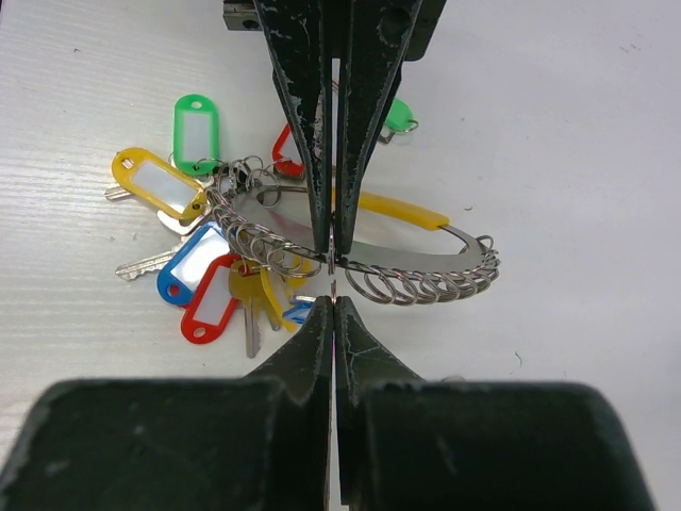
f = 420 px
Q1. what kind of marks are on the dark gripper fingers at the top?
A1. they have pale scuffs and scratches where the dark finish looks worn.

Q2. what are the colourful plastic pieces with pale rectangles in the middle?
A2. they're key tags with label windows.

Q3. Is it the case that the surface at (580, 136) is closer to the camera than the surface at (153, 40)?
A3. No.

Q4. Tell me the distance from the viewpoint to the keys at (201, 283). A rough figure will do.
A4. ~203 mm.

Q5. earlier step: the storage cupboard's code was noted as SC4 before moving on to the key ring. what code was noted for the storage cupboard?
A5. the storage cupboard's code was noted as SC4.

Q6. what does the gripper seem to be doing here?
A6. it looks like it's gripping or picking up a big ring with a bunch of tagged keys on it.

